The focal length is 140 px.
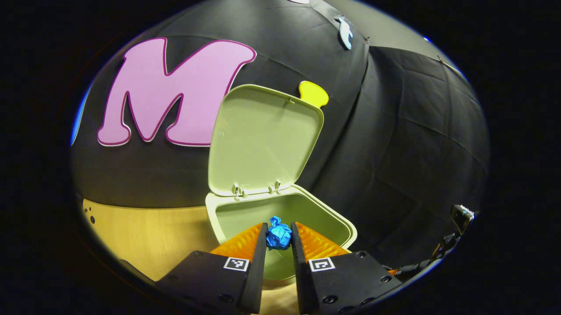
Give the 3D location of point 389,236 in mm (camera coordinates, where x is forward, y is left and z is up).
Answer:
(517, -608, -496)

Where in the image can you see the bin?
[280,218]

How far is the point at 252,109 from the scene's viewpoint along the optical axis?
17.7 cm

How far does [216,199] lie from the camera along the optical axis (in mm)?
211

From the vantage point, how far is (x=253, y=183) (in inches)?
10.11

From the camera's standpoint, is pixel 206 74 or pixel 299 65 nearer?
pixel 206 74

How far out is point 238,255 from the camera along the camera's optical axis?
0.07 m

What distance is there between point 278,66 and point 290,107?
0.23 m

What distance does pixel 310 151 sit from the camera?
0.980 ft

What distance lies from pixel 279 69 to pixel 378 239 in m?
1.02

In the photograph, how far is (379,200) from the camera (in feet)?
1.99

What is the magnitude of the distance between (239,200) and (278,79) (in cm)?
36.3

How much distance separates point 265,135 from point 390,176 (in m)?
0.70

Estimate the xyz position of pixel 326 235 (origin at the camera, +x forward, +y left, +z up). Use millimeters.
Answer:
(238, -85, -168)

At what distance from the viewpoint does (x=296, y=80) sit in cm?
37.7

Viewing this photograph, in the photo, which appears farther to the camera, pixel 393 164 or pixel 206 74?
pixel 393 164

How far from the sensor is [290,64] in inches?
12.92

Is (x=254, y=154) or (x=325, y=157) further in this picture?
(x=325, y=157)
